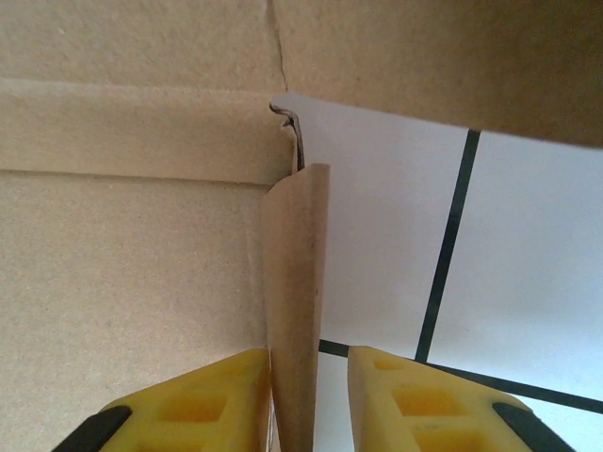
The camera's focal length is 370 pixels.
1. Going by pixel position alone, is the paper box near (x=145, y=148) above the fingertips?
yes
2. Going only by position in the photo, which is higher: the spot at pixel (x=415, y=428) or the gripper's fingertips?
the gripper's fingertips
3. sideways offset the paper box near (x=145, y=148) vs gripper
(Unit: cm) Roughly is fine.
5 centimeters to the left
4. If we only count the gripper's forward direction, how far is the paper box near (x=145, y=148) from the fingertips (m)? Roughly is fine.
0.04 meters
